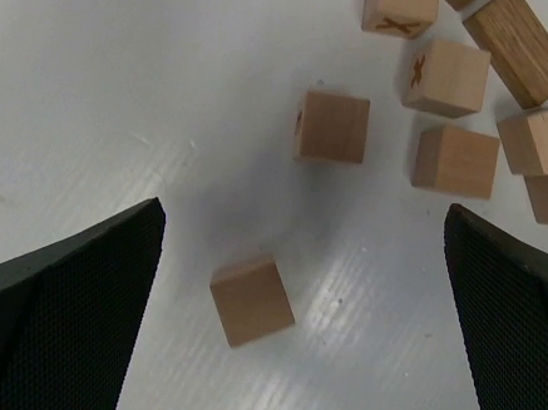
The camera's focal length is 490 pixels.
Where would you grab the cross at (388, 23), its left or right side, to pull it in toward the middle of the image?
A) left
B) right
A)
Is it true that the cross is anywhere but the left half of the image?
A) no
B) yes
B)
